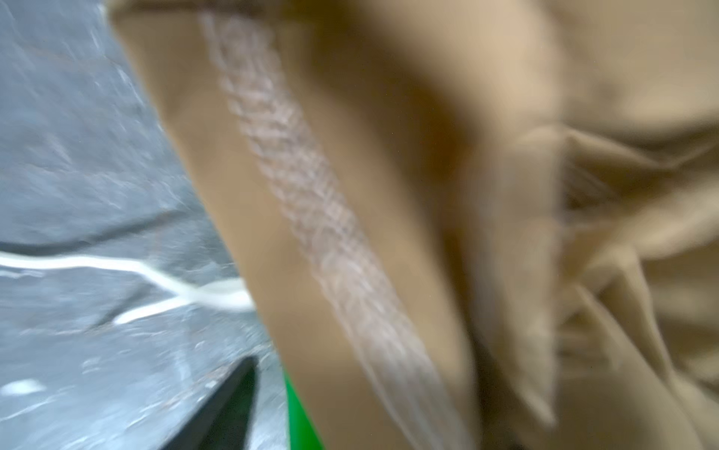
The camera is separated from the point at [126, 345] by 13 cm.
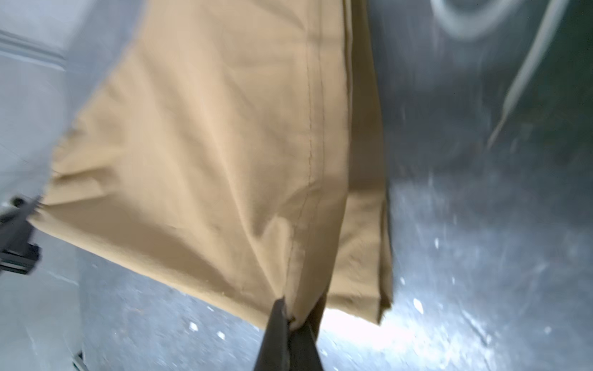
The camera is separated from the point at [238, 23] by 19 cm.
